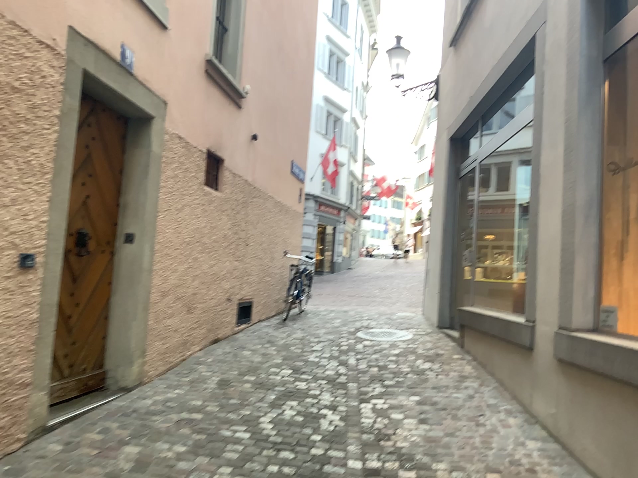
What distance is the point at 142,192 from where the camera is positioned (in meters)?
4.24

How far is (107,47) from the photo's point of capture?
11.5 ft

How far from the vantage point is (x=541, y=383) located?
3604mm

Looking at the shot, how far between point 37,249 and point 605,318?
3.31 meters

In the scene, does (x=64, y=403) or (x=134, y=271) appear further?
(x=134, y=271)

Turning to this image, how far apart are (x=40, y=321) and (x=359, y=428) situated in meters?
2.09

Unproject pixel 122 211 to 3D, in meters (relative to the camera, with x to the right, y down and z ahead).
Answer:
(-1.48, -0.21, 4.12)

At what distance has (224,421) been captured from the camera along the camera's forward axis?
354 centimetres

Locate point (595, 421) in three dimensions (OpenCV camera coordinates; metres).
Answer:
(1.52, 0.98, 2.87)

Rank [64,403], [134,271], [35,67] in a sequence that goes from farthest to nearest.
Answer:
[134,271]
[64,403]
[35,67]

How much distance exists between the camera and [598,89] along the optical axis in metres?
3.42

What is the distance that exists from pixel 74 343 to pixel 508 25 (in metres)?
4.37

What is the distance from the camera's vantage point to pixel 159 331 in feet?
14.8

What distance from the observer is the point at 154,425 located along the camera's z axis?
3.36 metres

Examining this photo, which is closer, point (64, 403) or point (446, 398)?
point (64, 403)

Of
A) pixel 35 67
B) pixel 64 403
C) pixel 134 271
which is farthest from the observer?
pixel 134 271

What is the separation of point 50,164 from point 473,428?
313cm

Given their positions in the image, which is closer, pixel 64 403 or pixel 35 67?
pixel 35 67

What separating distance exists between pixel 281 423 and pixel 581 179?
2508 mm

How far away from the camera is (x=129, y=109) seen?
4.11m

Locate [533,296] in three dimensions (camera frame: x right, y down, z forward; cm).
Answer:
(161, 42, 390)

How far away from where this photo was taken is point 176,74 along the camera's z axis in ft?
15.1

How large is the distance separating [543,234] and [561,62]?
1.16 m
